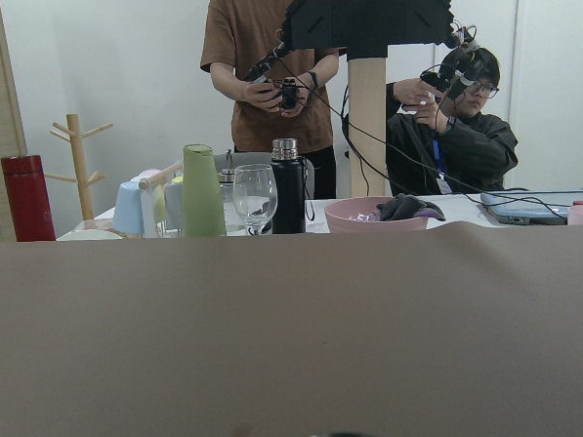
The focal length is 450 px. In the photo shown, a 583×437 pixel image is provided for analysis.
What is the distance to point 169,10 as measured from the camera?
2.403 metres

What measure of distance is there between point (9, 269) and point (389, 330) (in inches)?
19.52

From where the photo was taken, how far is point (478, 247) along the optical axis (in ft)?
1.957

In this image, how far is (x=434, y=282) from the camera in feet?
1.634

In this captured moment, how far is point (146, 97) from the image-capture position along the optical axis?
252.2 centimetres

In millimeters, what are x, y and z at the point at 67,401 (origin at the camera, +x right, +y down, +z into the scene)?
(-161, 132, 327)

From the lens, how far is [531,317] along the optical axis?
41.3 cm

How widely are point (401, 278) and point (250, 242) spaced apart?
24.2 centimetres

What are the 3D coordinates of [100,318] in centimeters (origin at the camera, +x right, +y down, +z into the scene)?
(-19.0, 9.9, 45.2)

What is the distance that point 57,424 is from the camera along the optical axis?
0.303m

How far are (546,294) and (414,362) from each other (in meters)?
0.196

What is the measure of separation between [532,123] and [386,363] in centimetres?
263.8

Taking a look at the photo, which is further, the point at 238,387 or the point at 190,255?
the point at 190,255

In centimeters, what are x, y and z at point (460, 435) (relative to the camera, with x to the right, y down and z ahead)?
(10.3, 13.3, 27.6)

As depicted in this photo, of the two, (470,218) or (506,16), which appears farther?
(506,16)

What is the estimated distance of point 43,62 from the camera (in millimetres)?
2445

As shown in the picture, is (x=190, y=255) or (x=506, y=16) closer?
(x=190, y=255)

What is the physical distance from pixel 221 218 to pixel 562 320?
515mm

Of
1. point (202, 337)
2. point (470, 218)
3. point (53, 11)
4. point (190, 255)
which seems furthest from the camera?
point (53, 11)

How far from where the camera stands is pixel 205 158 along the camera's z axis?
72.5cm

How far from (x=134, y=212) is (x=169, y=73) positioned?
1.883 meters

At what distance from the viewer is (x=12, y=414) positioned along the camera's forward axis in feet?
1.034

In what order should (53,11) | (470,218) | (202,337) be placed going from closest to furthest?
(202,337) < (470,218) < (53,11)
